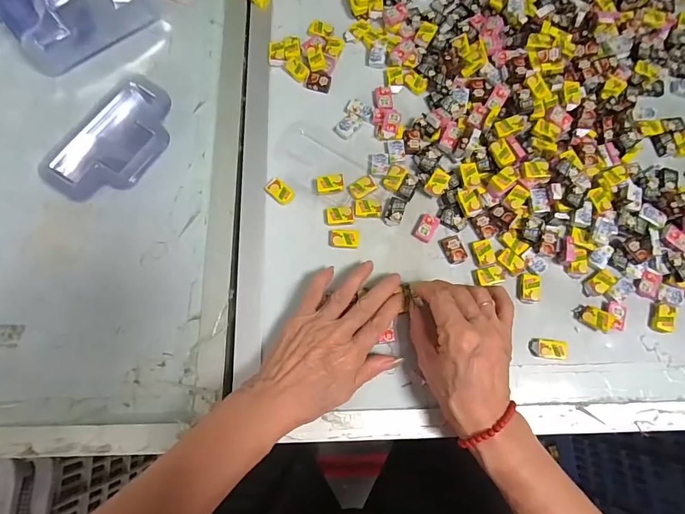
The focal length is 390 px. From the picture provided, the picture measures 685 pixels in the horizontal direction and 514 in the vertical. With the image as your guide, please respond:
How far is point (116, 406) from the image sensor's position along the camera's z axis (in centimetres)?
35.4

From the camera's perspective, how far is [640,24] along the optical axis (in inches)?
17.48

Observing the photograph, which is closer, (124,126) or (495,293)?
(495,293)

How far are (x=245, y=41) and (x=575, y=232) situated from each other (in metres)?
0.42

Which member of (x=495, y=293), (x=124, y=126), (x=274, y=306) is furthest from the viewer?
(x=124, y=126)

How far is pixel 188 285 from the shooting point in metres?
0.39

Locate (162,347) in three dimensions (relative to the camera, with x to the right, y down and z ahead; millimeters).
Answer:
(-166, 84, 370)

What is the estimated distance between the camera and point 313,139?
42.4 centimetres

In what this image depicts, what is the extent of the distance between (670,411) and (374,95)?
0.42m

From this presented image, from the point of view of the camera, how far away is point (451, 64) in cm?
42.7

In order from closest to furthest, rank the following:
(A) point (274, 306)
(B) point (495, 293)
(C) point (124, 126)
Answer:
(B) point (495, 293), (A) point (274, 306), (C) point (124, 126)

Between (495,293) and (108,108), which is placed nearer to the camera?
(495,293)

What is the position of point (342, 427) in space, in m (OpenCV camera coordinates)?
(0.001, 0.150, 0.342)

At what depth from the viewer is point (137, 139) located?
1.350ft

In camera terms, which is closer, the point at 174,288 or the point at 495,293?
the point at 495,293

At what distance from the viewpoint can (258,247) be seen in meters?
0.39

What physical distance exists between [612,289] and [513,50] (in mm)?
273

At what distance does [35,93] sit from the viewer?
0.45 meters

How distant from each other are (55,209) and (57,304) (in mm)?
96

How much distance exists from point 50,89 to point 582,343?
60.8 cm

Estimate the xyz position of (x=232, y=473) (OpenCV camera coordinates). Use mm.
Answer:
(-76, 151, 273)

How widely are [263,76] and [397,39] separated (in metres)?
0.16

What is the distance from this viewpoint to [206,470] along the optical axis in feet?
0.87
